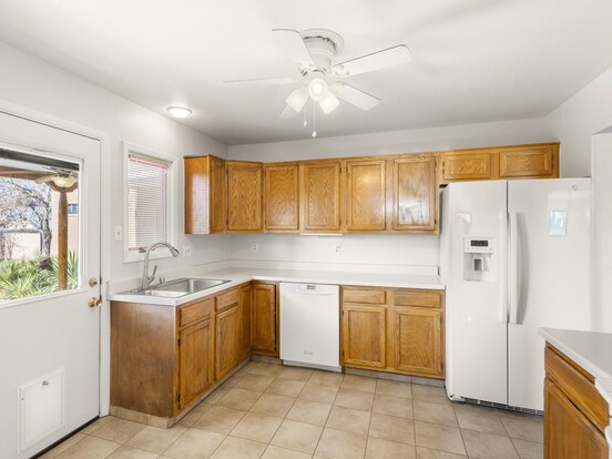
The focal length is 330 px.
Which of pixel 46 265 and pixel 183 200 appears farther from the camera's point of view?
pixel 183 200

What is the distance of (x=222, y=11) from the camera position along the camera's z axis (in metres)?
1.61

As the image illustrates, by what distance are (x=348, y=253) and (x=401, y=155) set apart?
122 centimetres

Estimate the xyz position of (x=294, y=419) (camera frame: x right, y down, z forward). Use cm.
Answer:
(-9, 141, 248)

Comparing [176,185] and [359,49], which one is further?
[176,185]

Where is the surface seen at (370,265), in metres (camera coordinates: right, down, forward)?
(0.72, 0.40, 3.79)

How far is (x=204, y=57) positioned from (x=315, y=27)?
74cm

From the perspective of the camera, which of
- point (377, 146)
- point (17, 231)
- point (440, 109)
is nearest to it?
point (17, 231)

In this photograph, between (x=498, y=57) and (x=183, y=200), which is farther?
(x=183, y=200)

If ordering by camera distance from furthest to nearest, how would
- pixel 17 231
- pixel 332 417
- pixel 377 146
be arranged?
pixel 377 146 → pixel 332 417 → pixel 17 231

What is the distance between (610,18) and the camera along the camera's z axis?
1.75 meters

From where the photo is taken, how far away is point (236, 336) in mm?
3219

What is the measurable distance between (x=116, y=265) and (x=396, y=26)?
250 cm

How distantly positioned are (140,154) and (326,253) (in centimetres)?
221

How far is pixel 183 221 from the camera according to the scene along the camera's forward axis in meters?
3.39

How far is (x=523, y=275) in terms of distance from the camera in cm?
258

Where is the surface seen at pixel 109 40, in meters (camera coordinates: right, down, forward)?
(-1.10, -1.06, 1.83)

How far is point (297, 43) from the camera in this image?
1457 millimetres

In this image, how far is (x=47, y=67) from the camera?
2.05 m

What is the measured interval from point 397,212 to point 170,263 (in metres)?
2.28

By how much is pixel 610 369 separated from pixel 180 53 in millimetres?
2529

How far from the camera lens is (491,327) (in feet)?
8.75

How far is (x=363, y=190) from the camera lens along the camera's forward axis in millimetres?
3495
